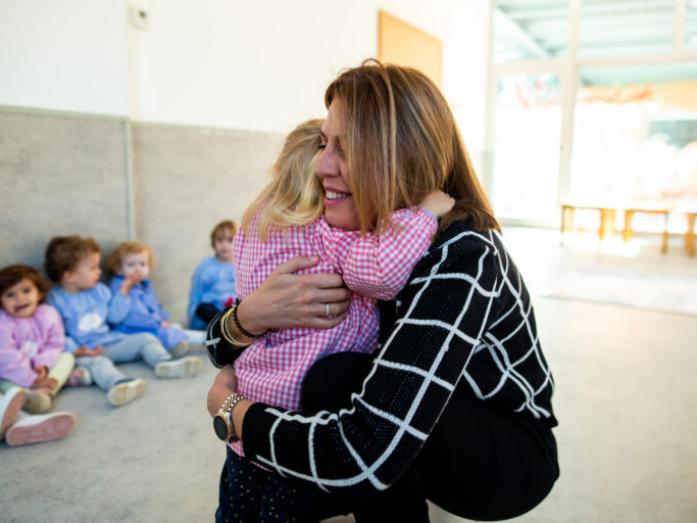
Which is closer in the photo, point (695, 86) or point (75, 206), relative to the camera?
point (75, 206)

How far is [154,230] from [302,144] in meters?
2.05

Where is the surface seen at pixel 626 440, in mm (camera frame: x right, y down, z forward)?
(936, 604, 1841)

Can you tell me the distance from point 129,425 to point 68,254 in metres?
0.97

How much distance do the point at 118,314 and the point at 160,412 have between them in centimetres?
79

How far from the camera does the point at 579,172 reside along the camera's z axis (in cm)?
783

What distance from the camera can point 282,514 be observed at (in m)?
1.08

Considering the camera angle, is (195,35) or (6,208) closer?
(6,208)

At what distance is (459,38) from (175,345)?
604 cm

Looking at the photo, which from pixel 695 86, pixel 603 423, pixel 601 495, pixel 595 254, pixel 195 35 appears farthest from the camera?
pixel 695 86

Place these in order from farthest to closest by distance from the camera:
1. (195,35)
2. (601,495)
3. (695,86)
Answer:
1. (695,86)
2. (195,35)
3. (601,495)

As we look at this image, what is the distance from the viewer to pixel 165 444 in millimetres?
1775

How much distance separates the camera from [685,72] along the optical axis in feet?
23.2

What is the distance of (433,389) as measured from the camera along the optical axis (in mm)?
837

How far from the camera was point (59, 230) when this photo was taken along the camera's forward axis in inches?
104

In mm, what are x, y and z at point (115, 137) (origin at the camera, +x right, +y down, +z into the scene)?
(-1214, -647, 2830)

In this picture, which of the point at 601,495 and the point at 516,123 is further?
the point at 516,123

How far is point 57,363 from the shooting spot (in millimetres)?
2250

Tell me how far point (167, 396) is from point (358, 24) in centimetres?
390

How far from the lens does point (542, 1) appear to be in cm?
781

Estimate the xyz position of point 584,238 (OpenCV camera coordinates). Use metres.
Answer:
(3.09, -0.30, 7.16)

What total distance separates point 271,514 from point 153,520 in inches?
18.8

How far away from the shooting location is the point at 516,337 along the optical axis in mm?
1033
